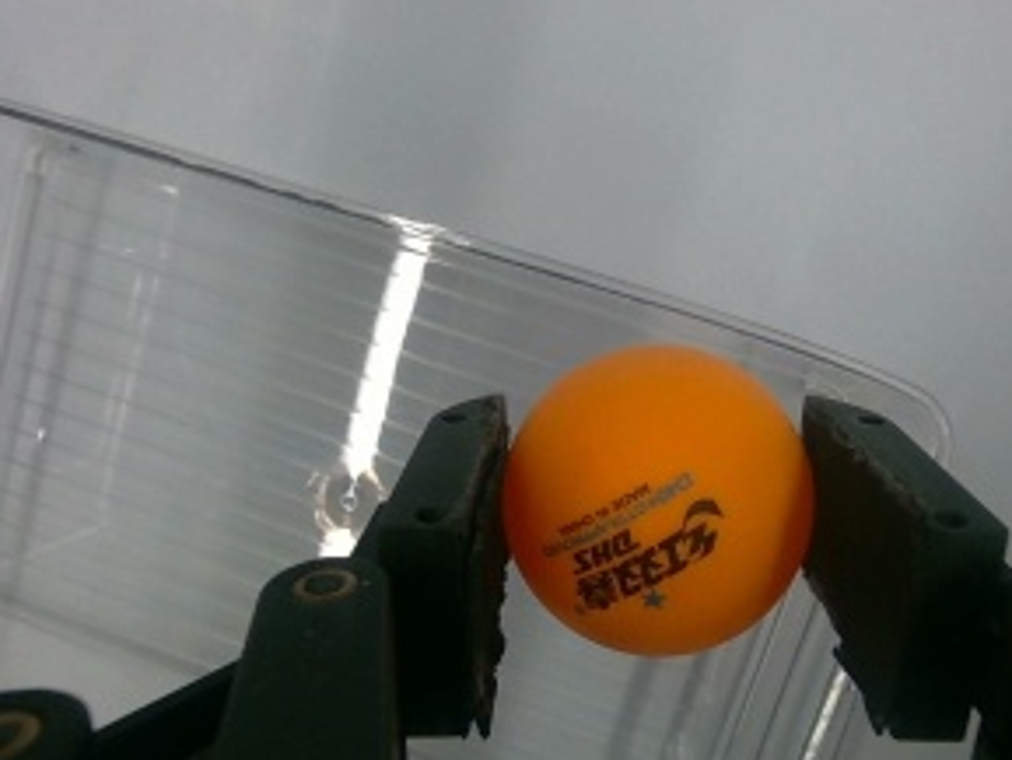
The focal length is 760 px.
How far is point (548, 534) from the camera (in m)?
0.079
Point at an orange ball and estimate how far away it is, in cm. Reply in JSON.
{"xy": [656, 499], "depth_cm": 7.5}
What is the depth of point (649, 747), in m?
0.229
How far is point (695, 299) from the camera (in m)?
0.213
